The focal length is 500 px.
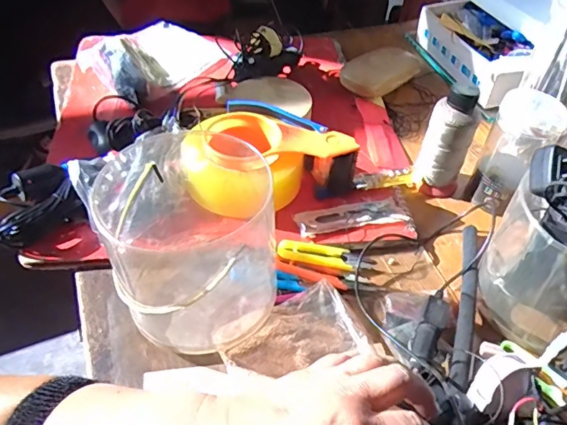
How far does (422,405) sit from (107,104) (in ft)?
1.574

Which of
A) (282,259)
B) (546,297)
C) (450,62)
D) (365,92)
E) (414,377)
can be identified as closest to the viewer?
(414,377)

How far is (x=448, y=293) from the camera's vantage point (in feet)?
1.503

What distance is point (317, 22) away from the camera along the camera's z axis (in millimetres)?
1475

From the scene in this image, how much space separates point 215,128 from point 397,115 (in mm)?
265

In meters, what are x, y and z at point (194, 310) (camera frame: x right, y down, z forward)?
(-0.073, 0.081, 0.412)

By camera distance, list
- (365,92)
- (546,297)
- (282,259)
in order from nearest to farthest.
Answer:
(546,297), (282,259), (365,92)

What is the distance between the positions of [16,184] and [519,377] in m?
0.465

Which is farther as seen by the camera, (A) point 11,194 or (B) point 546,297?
(A) point 11,194

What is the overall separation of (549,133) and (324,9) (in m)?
1.140

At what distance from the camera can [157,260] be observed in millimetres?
458

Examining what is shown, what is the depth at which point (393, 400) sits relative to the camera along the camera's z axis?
0.923 feet

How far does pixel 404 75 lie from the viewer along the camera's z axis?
0.689 metres

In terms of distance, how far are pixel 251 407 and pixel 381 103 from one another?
1.695ft

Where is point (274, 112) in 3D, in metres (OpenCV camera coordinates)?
(-0.010, -0.112, 0.554)

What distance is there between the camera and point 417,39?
0.786m

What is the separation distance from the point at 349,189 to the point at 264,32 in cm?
24.7

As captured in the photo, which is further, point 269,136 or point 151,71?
point 151,71

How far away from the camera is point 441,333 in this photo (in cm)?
42.5

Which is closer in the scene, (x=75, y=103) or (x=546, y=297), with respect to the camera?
(x=546, y=297)

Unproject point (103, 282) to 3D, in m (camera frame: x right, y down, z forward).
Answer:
(-0.162, 0.063, 0.453)

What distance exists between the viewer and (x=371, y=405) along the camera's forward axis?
268mm

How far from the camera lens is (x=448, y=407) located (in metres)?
0.338
